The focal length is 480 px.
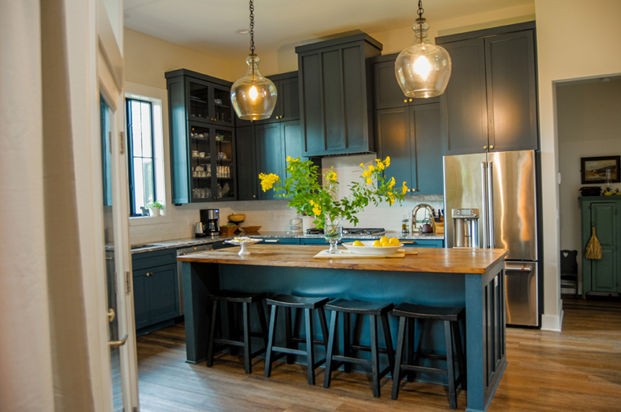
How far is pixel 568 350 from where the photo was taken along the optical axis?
13.0 feet

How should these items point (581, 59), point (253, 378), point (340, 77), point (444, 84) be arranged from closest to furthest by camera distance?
point (444, 84), point (253, 378), point (581, 59), point (340, 77)

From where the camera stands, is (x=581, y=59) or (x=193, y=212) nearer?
(x=581, y=59)

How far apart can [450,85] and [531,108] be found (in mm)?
828

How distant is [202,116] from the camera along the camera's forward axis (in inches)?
233

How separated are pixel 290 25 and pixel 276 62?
1082 mm

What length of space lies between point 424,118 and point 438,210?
3.50 feet

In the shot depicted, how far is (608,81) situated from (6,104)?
6847 mm

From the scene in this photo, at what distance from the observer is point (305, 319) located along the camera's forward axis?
11.7ft

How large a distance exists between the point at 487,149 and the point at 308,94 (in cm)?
218

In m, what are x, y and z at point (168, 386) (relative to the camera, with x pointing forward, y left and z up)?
(3.42, 1.02, -1.29)

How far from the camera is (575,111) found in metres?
6.06

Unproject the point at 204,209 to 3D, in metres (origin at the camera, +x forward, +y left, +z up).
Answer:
(6.30, 1.40, -0.04)

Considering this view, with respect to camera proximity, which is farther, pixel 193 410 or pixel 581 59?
pixel 581 59

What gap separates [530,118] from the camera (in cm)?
468

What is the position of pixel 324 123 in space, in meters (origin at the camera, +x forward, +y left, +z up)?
(5.69, -0.17, 0.99)

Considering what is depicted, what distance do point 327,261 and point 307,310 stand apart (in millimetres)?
387

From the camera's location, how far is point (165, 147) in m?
5.70

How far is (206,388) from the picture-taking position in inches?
132

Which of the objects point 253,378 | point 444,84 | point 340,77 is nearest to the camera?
point 444,84

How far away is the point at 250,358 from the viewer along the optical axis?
3637 mm

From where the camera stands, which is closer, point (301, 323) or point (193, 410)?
point (193, 410)

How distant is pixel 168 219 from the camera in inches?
226
